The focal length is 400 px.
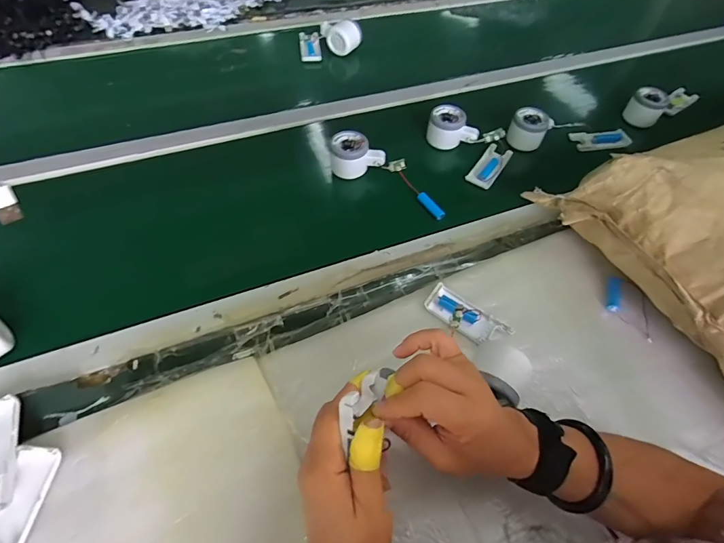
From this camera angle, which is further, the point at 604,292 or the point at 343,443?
the point at 604,292

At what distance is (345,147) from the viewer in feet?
1.96

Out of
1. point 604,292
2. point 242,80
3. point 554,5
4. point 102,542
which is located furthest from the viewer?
point 554,5

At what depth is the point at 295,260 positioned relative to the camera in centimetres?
62.9

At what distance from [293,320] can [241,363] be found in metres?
0.08

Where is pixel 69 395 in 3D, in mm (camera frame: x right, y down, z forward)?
(-298, 126, 426)

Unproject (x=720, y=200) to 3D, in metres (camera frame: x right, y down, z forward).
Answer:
(0.356, -0.070, 0.378)

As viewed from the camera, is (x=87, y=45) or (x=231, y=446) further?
(x=87, y=45)

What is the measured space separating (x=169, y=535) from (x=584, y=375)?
443 mm

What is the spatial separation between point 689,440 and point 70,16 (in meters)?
1.27

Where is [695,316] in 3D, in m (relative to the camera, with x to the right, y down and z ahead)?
(0.336, 0.044, 0.392)

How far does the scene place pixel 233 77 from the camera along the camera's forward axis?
0.80 meters

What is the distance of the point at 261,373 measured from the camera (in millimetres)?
442

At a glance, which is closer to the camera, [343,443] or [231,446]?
[343,443]

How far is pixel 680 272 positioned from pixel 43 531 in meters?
0.64

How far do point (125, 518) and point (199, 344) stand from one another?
0.17 metres

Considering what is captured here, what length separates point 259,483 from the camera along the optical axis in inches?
15.53

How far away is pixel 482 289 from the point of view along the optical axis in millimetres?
502

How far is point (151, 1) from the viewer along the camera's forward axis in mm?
827

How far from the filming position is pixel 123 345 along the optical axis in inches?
18.25

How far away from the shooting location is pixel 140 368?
0.45 metres

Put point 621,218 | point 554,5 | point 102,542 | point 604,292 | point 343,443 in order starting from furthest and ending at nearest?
1. point 554,5
2. point 604,292
3. point 621,218
4. point 102,542
5. point 343,443

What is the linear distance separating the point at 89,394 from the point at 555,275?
547 mm
